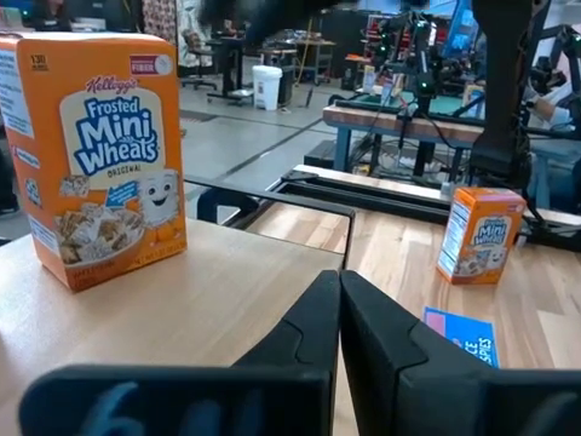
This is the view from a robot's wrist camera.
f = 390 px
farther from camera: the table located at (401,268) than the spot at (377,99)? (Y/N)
N.
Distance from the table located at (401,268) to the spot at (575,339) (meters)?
About 0.216 meters.
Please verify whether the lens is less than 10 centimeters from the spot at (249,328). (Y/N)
N.
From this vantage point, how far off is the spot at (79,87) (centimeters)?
About 18.0 centimeters.
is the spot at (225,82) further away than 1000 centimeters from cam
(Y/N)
N.
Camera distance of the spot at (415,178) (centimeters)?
About 286.0 centimeters.
